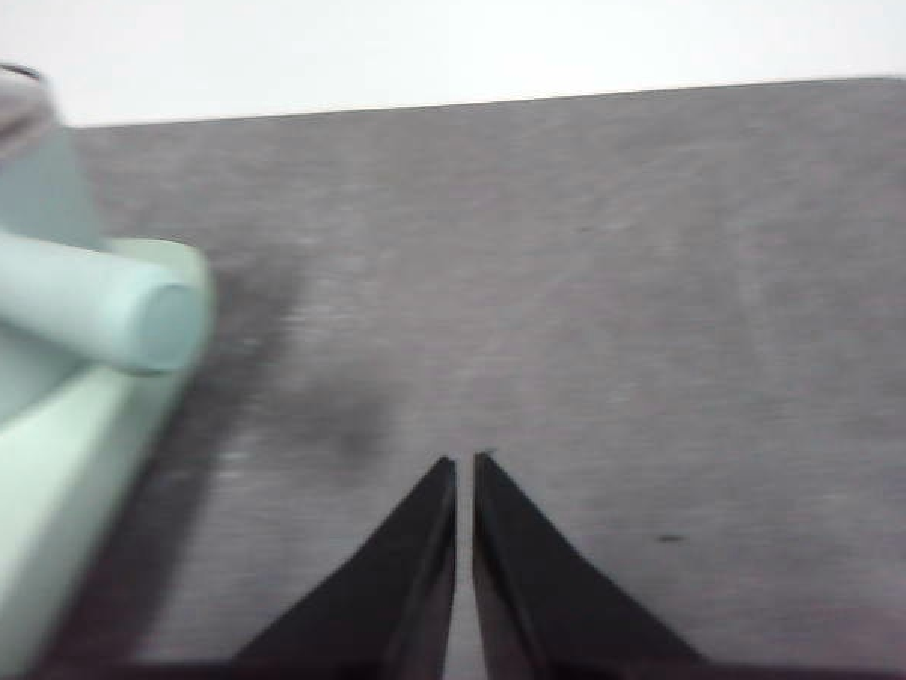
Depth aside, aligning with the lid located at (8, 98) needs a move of 162mm left and 57mm up.
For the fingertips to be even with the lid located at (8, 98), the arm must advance 151mm.
